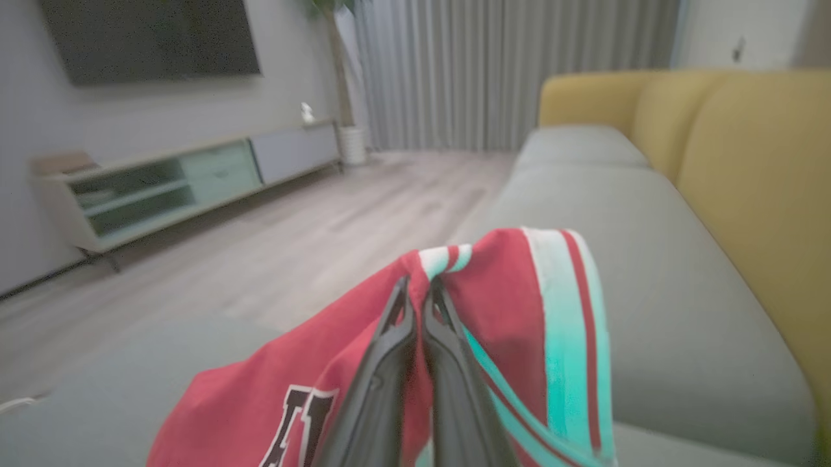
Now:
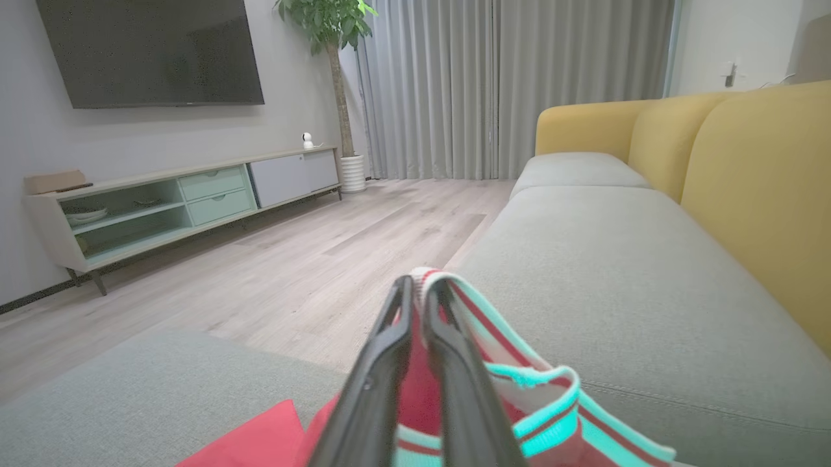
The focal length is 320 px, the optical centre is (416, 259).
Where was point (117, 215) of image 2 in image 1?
[124, 194]
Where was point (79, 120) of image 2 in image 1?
[79, 99]
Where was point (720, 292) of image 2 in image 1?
[697, 280]
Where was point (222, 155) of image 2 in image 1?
[222, 130]
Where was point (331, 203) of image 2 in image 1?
[332, 177]
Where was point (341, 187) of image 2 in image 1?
[341, 159]
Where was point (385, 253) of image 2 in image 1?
[389, 230]
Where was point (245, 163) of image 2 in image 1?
[246, 139]
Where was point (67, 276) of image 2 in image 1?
[81, 255]
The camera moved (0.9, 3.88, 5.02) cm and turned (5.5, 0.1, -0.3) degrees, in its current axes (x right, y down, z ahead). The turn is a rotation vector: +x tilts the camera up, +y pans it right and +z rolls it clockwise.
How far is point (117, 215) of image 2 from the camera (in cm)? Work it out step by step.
In image 1: (124, 194)
Lens distortion: too large to triangulate
Depth by eye ≈ 155.7 cm
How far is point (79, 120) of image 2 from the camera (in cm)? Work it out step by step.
In image 1: (79, 99)
Lens distortion: too large to triangulate
Depth by eye ≈ 151.6 cm
